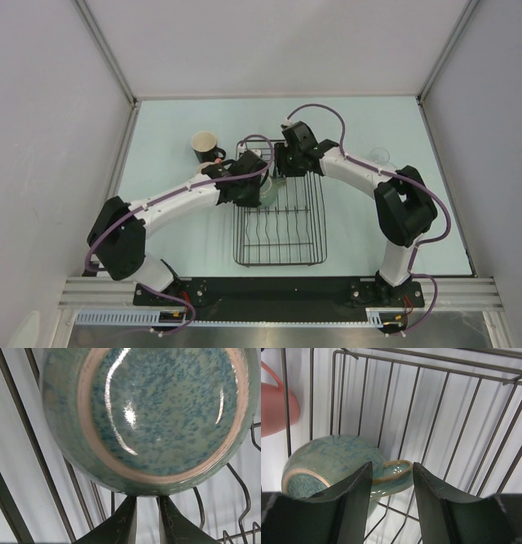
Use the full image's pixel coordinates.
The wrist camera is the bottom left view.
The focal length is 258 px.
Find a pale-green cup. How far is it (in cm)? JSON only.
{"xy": [148, 394], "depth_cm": 10.1}
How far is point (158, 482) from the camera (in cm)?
12.0
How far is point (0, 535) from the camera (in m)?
0.23
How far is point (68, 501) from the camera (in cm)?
22.9
